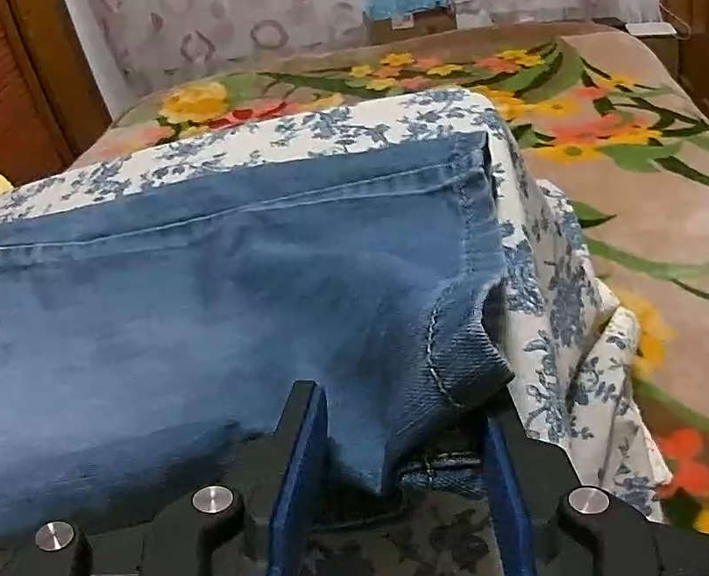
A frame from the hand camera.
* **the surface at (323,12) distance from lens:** 193.2 cm
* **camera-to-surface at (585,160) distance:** 77.9 cm
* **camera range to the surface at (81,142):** 144.4 cm
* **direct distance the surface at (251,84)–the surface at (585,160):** 92.7 cm
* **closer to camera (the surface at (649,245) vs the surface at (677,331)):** the surface at (677,331)
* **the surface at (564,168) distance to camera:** 77.5 cm
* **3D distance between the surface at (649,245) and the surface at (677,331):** 14.7 cm
